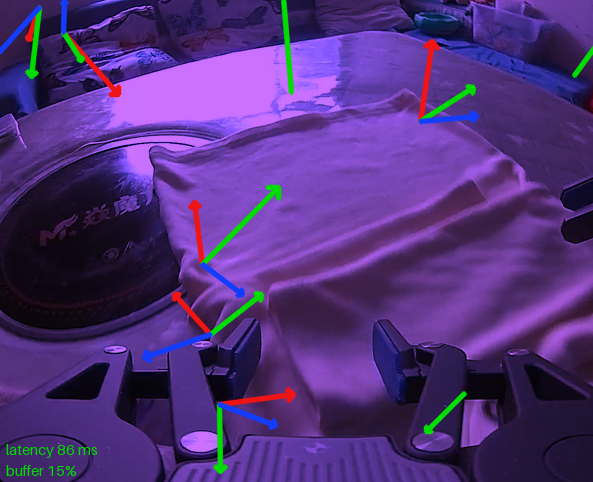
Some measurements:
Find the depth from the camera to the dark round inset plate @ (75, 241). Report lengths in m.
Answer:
about 0.266 m
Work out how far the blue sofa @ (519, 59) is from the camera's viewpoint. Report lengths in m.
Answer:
about 1.714 m
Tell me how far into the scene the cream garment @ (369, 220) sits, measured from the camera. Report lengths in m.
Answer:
about 0.260 m
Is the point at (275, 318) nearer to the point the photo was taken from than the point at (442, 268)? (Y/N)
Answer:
Y
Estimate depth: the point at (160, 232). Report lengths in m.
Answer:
about 0.271 m
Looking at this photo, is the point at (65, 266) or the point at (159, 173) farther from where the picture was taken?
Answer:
the point at (159, 173)
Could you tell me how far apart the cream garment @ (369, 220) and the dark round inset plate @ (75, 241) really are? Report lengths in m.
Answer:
about 0.216 m
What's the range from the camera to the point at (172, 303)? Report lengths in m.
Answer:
about 0.221 m
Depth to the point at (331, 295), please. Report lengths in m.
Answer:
about 0.191 m
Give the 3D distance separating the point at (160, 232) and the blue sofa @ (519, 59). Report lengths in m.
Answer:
about 2.160 m
